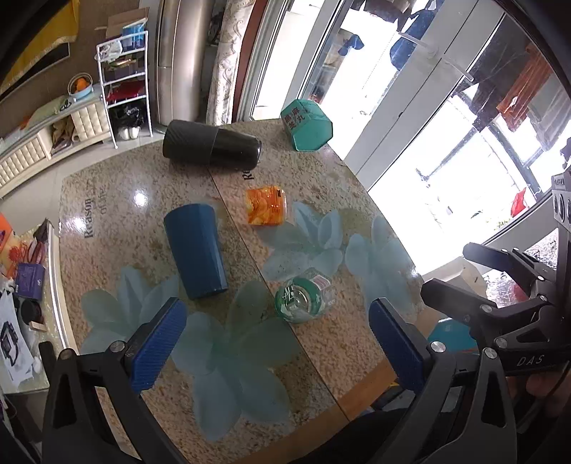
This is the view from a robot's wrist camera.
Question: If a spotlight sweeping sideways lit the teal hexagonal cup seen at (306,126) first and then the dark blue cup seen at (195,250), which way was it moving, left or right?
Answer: Left

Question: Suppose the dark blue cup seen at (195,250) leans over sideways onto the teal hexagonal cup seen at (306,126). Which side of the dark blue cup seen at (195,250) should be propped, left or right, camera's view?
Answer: Right

